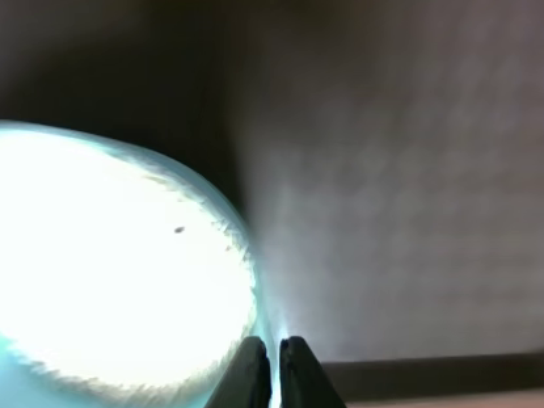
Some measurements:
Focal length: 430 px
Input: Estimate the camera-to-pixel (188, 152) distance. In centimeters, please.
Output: 15.4 centimetres.
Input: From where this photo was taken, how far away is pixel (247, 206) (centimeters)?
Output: 16.3 centimetres.
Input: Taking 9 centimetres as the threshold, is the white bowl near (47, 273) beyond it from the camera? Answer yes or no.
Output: Yes.
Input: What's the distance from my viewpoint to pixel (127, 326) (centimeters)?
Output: 15.3 centimetres.
